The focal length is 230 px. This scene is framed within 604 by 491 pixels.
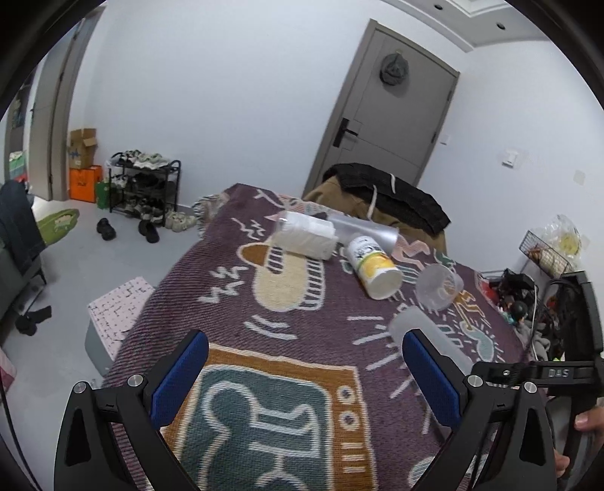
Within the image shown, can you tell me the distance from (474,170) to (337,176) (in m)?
1.078

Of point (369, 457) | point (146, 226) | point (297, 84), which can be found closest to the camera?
point (369, 457)

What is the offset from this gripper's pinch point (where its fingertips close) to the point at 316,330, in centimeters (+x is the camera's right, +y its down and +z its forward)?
(1.6, 4.7, 14.3)

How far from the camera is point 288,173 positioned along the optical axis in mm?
1687

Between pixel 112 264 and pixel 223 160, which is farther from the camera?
pixel 223 160

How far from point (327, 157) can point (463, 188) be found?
1.010 metres

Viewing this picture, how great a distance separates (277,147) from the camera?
1.567m

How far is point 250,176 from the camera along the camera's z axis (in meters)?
1.674

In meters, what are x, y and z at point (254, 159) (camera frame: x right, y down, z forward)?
(-0.370, -0.773, 1.601)

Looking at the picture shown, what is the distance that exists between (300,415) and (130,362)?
0.155m

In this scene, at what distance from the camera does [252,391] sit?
18.2 cm

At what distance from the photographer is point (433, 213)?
0.743 metres

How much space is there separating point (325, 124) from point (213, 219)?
1.506 meters

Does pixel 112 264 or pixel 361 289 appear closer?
pixel 361 289

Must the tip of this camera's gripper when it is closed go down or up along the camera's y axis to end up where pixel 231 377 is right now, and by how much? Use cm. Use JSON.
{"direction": "down", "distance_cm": 7.0}

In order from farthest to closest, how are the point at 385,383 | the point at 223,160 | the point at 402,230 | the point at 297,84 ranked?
1. the point at 223,160
2. the point at 297,84
3. the point at 402,230
4. the point at 385,383

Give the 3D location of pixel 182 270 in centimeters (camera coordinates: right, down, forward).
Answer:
(-13.4, 1.0, 23.3)

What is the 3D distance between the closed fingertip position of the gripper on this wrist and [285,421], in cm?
10.9

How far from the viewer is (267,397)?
0.181 m

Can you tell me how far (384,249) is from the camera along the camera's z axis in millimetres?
449

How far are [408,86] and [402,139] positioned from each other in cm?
46.6

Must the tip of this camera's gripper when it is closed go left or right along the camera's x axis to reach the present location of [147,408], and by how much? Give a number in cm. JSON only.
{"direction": "left", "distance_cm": 5.2}

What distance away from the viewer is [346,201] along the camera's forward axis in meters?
0.760

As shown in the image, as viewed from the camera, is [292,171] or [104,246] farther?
[292,171]

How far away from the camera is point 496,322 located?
1.473ft

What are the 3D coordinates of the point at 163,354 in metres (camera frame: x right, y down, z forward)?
(-0.128, 0.083, 0.172)

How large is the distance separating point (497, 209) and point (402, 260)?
3.041 feet
